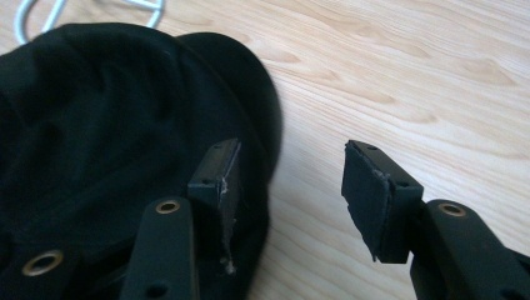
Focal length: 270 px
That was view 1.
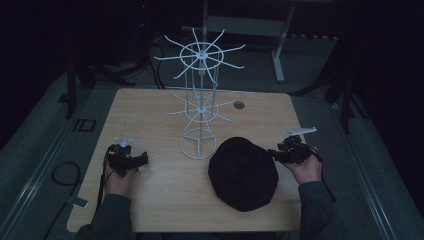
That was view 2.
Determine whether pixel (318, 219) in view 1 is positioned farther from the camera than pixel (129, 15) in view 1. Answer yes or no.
No.
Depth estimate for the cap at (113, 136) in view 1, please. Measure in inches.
8.6
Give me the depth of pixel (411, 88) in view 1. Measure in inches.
9.3
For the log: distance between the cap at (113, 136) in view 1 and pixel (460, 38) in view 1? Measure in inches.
12.7
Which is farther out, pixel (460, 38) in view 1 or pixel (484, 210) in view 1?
pixel (460, 38) in view 1
